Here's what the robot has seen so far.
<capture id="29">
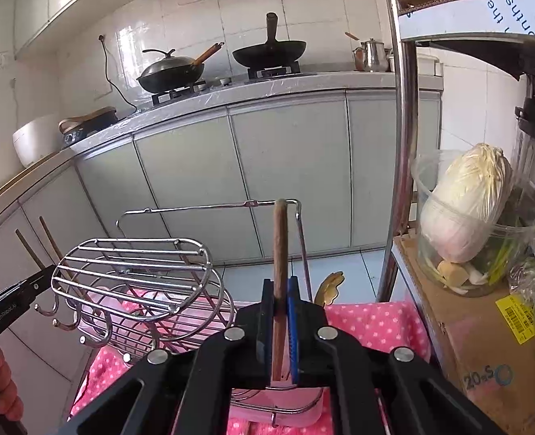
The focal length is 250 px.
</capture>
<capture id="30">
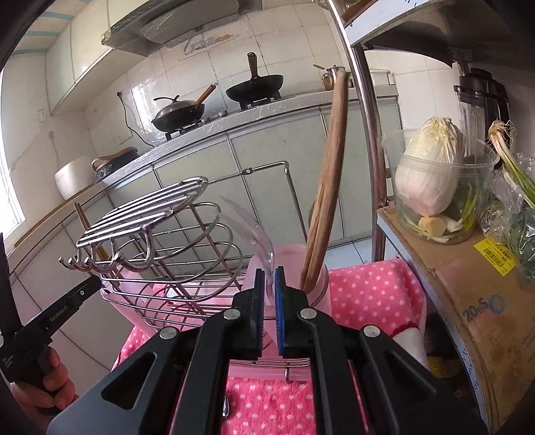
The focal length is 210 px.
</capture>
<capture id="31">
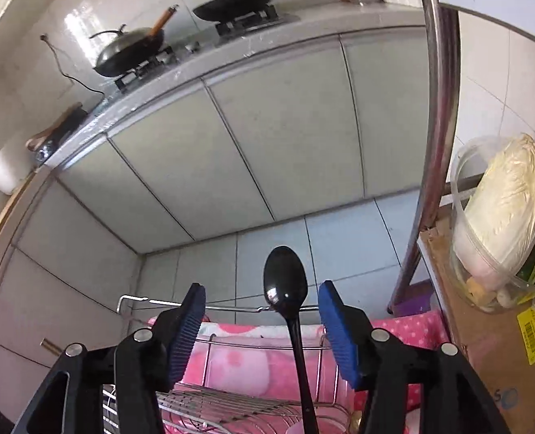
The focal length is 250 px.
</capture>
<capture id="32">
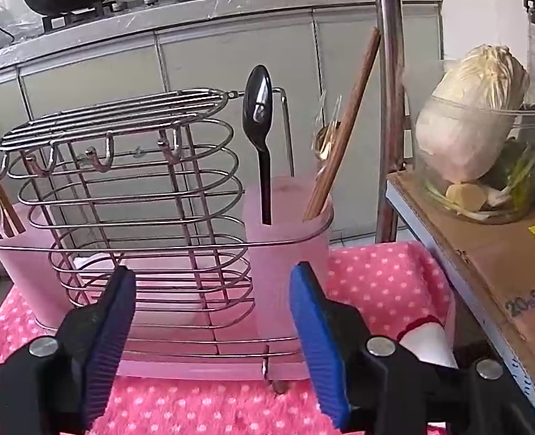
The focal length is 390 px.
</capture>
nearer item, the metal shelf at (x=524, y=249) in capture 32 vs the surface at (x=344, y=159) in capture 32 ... The metal shelf at (x=524, y=249) in capture 32
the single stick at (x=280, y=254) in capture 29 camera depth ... 10.8cm
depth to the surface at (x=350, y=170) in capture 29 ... 86.4cm
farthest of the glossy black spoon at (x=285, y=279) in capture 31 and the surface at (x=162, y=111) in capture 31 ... The surface at (x=162, y=111) in capture 31
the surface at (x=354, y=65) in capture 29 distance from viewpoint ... 109.7cm
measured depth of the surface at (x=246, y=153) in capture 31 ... 81.0cm
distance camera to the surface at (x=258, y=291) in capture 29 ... 103.8cm
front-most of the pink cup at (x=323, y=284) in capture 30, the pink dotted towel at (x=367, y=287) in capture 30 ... The pink cup
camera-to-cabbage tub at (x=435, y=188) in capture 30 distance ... 22.6cm
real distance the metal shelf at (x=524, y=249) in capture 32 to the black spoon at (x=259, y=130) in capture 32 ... 34.2cm
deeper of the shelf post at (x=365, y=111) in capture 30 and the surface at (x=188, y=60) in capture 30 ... The surface at (x=188, y=60) in capture 30
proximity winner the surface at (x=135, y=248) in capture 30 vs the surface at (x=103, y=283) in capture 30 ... The surface at (x=103, y=283) in capture 30
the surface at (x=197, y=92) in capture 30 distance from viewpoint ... 114.3cm
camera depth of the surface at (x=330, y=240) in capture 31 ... 100.6cm
